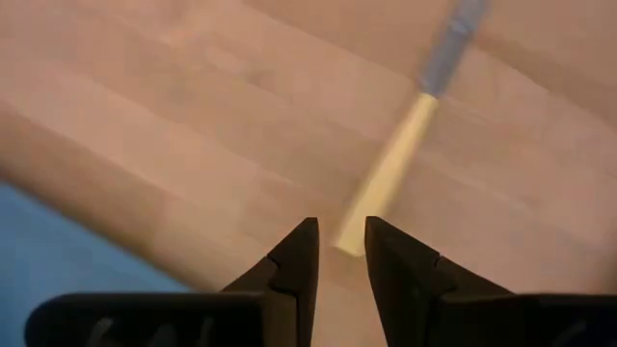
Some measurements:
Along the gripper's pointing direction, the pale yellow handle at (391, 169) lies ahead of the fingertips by 0.098 metres.
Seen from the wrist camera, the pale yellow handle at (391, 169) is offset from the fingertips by 0.043 metres right.
